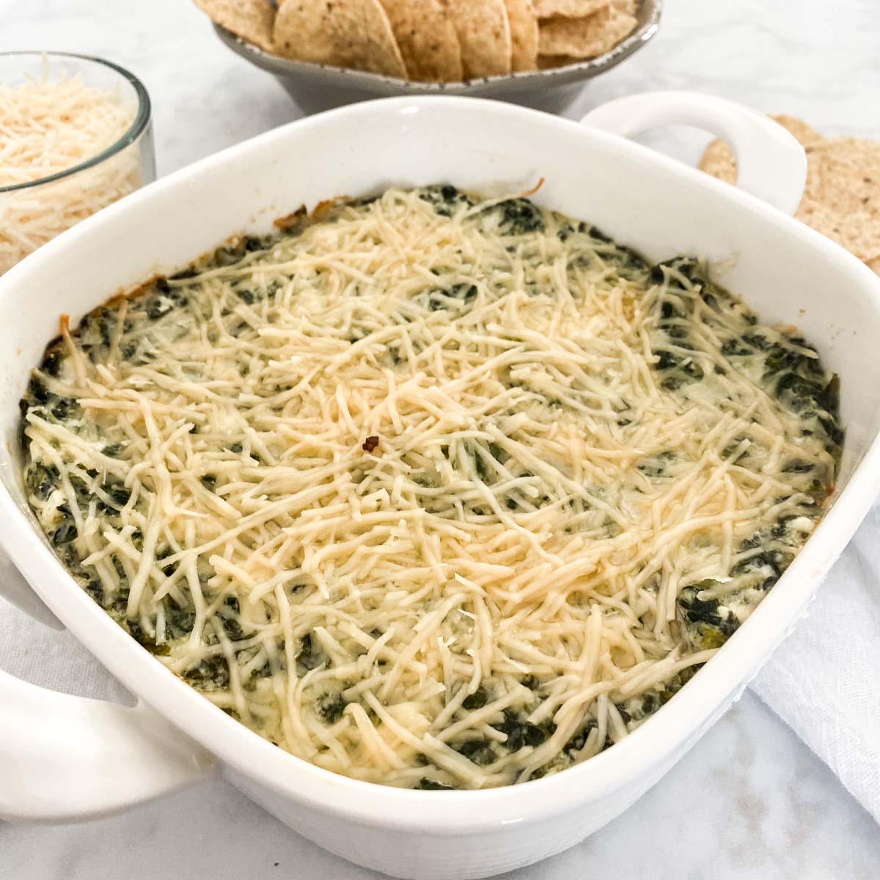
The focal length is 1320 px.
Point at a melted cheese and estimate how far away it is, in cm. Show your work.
Position in the image: (432, 483)
Edges: (31, 477), (826, 483)
Size in the image = √((826 − 31)² + (483 − 477)²) = 795 px
Actual size ≈ 23.0 cm
Distance = focal length × actual size / size in the image = 1320 × 23.0 / 795 = 38.2 cm
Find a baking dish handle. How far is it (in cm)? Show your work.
Position in the image: (725, 122)
Edges: (603, 104), (806, 172)
Size in the image = √((806 − 603)² + (172 − 104)²) = 214 px
Actual size ≈ 7.2 cm
Distance = focal length × actual size / size in the image = 1320 × 7.2 / 214 = 44.4 cm
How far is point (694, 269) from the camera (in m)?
0.444
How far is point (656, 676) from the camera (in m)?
0.339
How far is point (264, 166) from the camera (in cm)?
45.7
